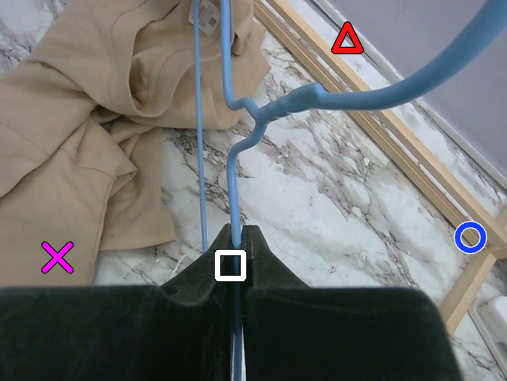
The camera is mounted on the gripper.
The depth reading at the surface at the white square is 98 mm.
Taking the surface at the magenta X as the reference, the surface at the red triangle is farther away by 230 mm.
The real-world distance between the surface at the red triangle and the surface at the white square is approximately 497 mm.
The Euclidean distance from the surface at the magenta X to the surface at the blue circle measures 450 mm.
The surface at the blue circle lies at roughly 382 mm from the camera.
